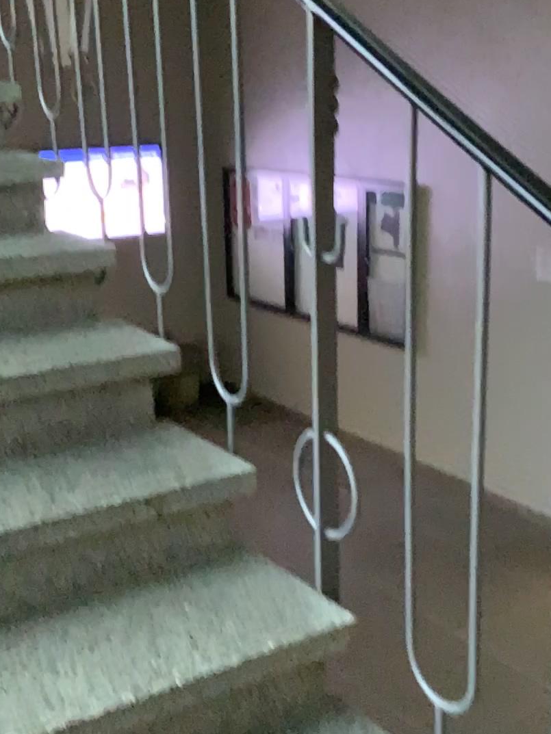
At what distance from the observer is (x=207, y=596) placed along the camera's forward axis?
1.81m

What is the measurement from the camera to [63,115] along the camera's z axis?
2518mm

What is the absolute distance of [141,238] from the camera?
230cm

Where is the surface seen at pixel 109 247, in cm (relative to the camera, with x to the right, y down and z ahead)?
(-34, -25, 228)

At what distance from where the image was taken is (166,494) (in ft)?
5.95

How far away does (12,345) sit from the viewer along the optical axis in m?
2.15

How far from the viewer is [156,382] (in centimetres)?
222

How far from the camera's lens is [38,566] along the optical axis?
1.72m

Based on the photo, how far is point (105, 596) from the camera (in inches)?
70.8

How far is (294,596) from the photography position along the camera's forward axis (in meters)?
1.80
